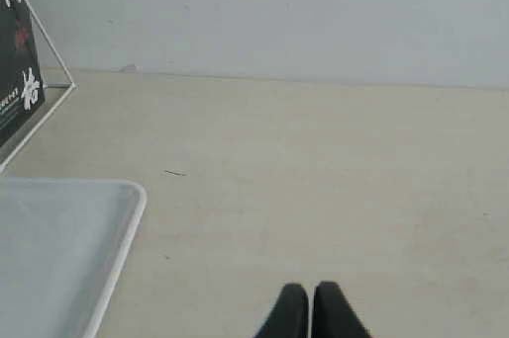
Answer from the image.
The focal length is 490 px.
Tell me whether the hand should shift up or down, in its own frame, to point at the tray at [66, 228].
down
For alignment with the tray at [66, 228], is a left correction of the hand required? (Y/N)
Y
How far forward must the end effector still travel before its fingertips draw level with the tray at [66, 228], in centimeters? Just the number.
25.9
